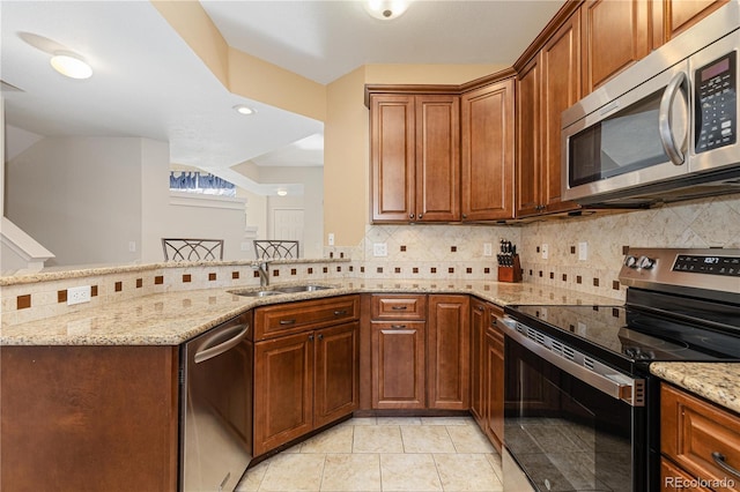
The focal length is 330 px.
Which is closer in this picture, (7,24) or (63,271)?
(63,271)

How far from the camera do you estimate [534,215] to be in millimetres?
2045

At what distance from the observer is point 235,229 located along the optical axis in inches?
233

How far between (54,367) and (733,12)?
227 cm

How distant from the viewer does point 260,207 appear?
7.43m

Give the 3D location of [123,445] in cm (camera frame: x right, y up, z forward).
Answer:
(-83, -67, 111)

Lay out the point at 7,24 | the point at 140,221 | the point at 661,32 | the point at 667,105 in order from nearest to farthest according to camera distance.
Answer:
the point at 667,105
the point at 661,32
the point at 7,24
the point at 140,221

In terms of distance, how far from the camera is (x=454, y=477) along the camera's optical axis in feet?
5.69

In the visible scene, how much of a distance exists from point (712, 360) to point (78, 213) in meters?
5.95

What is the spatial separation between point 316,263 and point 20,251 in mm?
2705

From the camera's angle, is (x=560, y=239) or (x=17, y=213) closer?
(x=560, y=239)

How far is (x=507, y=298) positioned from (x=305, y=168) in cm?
536

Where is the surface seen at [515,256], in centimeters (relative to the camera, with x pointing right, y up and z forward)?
(115, -9, 264)

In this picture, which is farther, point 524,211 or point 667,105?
point 524,211

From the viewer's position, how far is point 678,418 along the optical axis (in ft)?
2.52

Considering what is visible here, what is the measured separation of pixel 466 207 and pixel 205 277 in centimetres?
190

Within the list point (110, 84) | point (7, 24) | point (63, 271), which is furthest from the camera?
point (110, 84)

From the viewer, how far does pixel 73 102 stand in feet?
10.3

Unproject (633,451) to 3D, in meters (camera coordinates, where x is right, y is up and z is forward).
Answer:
(0.67, -0.52, 0.85)

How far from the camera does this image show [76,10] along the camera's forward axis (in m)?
1.82

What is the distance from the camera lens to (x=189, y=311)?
1.51 meters

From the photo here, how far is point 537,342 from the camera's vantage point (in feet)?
4.27

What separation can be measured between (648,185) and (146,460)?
1959mm
